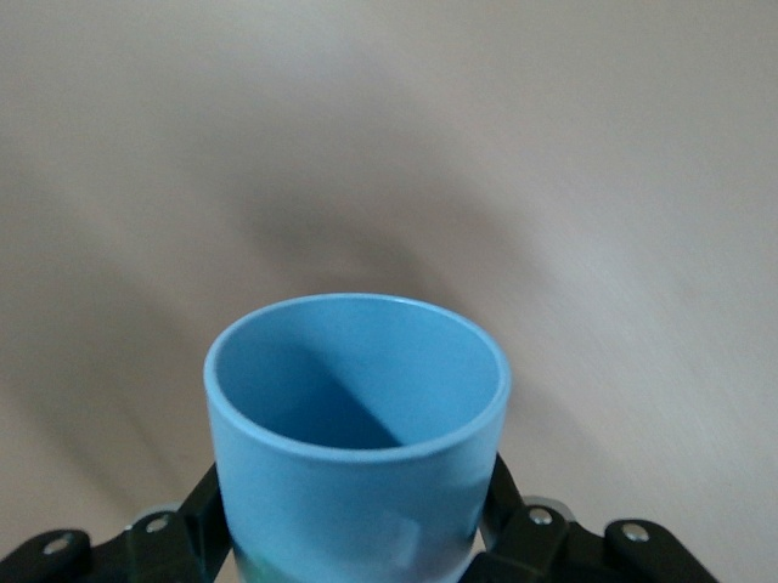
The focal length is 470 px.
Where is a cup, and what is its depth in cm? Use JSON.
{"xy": [358, 403], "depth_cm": 15.9}
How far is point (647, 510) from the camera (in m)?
0.21
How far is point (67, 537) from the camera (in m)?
0.10
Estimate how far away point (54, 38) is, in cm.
24.0
